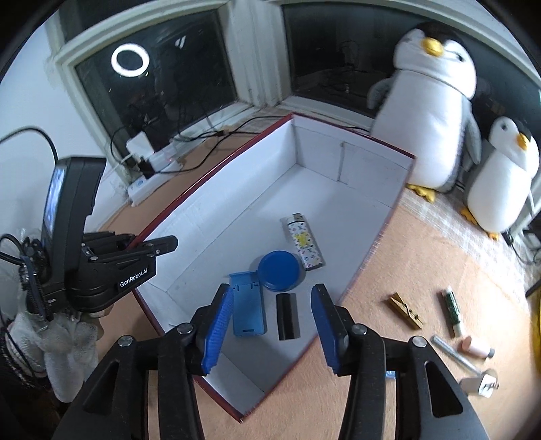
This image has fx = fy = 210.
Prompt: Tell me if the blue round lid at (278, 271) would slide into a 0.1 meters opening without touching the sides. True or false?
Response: true

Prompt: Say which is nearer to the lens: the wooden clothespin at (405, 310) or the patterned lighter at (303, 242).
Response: The wooden clothespin sits closer.

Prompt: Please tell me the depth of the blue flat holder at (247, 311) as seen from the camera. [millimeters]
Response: About 227 millimeters.

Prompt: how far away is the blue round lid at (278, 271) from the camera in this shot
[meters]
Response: It's 0.240 meters away.

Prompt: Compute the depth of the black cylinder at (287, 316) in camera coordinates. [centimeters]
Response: 21.0 centimeters.

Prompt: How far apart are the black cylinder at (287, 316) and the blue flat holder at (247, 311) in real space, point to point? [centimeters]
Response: Roughly 4.8 centimeters in a straight line.

